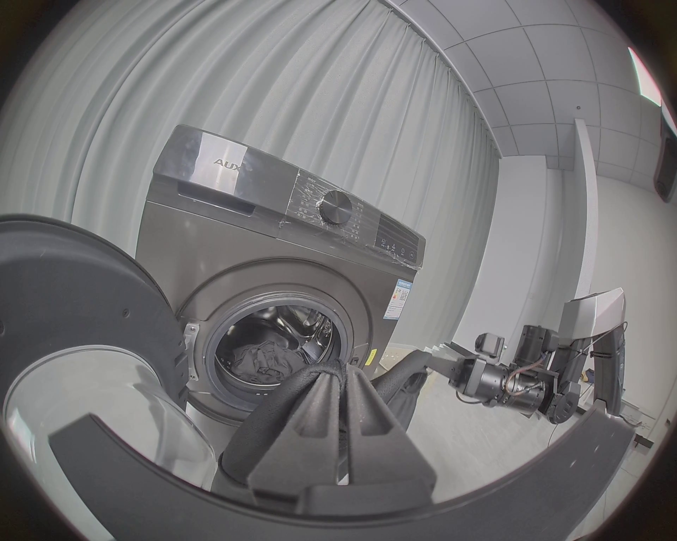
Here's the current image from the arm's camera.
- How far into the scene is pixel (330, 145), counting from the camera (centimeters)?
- The estimated depth of pixel (330, 145) from the camera is 81.9 centimeters.
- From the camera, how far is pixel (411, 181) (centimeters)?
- Looking through the camera, pixel (411, 181) is about 110.1 centimeters away.
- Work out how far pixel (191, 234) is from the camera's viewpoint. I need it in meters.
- Along the camera's viewing axis, pixel (191, 234) is 0.226 meters out.
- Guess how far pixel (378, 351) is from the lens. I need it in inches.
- The camera sees pixel (378, 351) at a depth of 19.4 inches.
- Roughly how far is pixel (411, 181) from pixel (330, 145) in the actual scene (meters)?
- The vector from pixel (411, 181) to pixel (330, 145) has a length of 0.597 meters.
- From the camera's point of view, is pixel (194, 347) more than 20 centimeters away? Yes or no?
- Yes
